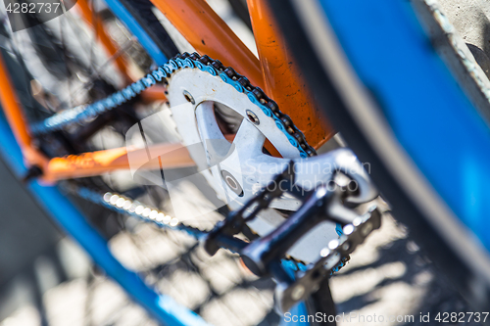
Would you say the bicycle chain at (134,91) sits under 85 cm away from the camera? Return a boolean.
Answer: true
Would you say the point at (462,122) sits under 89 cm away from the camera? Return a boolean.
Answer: true
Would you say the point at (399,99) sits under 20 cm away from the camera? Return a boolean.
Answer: false
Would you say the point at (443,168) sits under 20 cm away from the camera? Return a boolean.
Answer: false
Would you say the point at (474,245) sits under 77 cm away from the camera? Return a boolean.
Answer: true
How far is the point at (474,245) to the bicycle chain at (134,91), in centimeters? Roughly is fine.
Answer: 45
